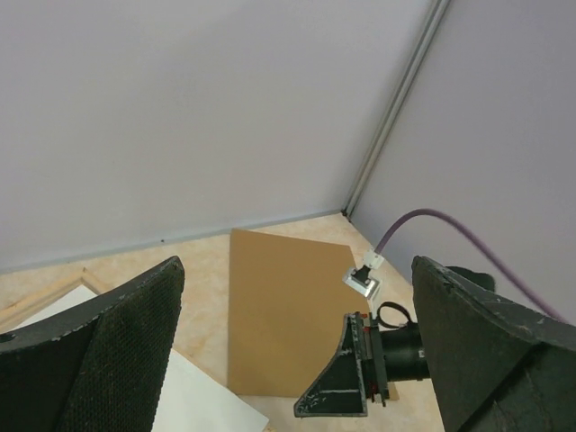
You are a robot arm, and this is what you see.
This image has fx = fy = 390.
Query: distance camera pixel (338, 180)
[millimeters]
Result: Its depth is about 1071 millimeters.
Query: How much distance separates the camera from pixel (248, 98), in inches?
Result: Its depth is about 29.5 inches.
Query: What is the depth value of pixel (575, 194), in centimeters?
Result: The depth is 69.4 centimeters.
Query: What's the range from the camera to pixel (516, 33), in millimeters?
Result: Maybe 736 millimeters.
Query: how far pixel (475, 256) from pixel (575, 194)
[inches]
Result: Roughly 9.5 inches in a straight line.
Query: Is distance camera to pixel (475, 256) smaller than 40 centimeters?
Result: No
